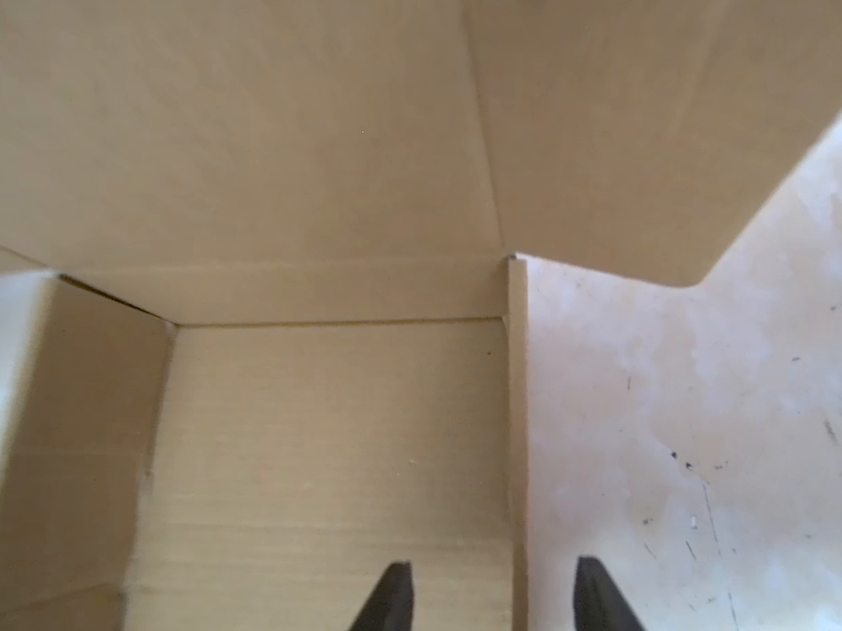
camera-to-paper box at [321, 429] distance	17.5 cm
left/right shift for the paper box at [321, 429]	6.1 cm to the left
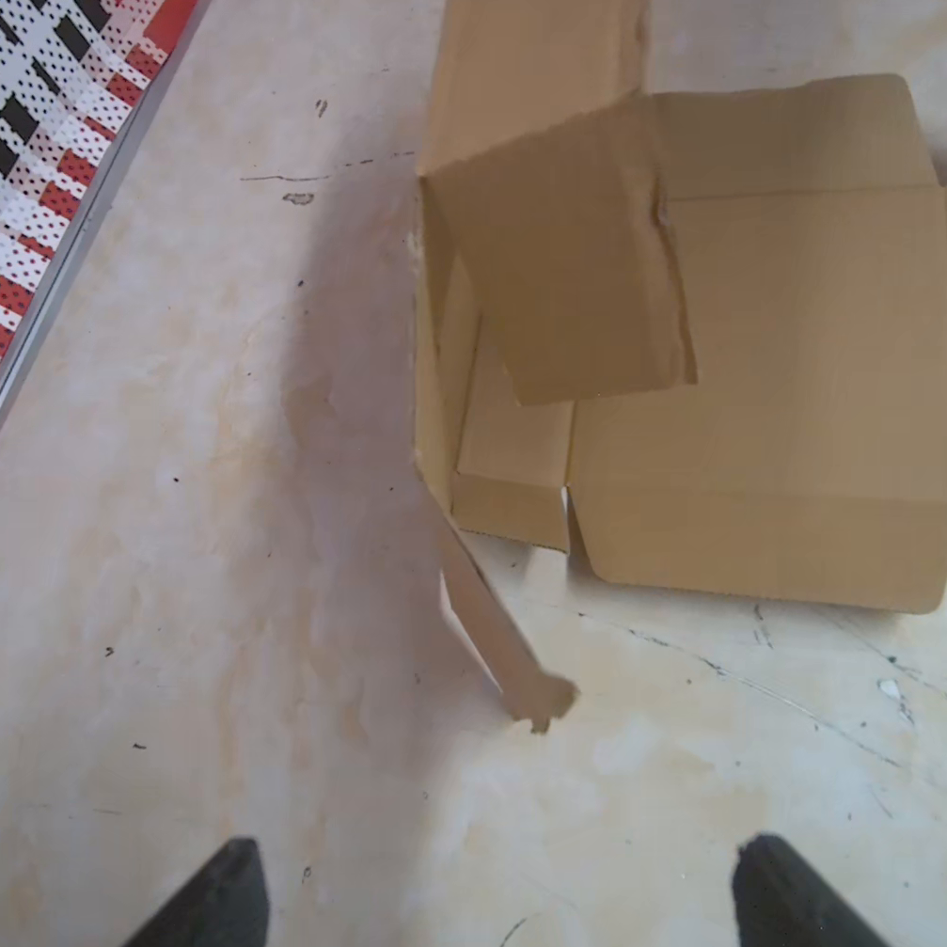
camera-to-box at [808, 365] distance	23.7 cm
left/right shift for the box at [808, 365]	11.7 cm to the right
